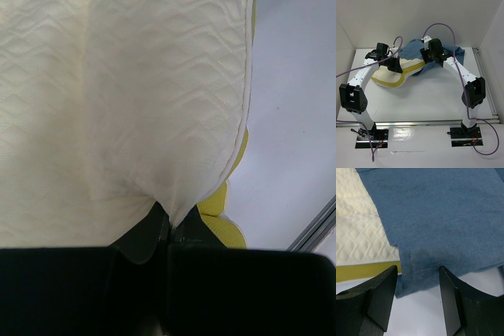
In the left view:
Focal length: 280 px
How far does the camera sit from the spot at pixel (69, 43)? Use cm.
25.9 centimetres
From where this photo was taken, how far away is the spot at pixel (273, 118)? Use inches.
14.9 inches
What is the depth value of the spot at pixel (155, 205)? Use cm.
12.1 centimetres
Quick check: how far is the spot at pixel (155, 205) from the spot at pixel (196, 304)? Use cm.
9.2 centimetres
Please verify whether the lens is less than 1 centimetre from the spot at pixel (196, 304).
nope
